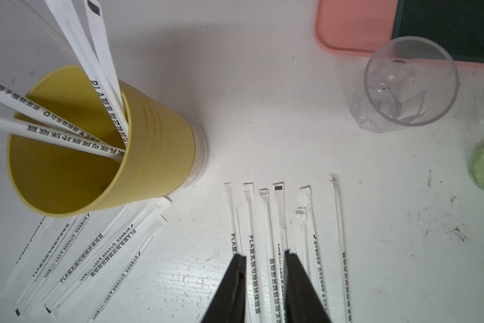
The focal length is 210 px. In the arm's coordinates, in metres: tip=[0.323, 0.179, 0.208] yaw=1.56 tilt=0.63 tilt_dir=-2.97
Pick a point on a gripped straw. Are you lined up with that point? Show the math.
Gripped straw: at (18, 127)
Where the gripper would land, going straight down: (282, 207)
Gap right in the image: about -0.208 m
Gap up in the image: about 0.073 m
Image right, in the arm's axes = (cos(yaw), sin(yaw)) = (cos(1.56), sin(1.56)) = (0.011, 1.000)
Image up, in the arm's axes = (-sin(yaw), cos(yaw)) = (-1.000, 0.011)
Move = gap right * image right + gap up * image up = -0.208 * (0.011, 1.000) + 0.073 * (-1.000, 0.011) = (-0.075, -0.207) m
New position = tip + move = (0.323, 0.179) + (-0.075, -0.207) = (0.248, -0.028) m
Distance to move = sqrt((-0.075)^2 + (-0.207)^2) = 0.220 m
Lined up (within 0.02 m)? 0.220 >= 0.02, so no
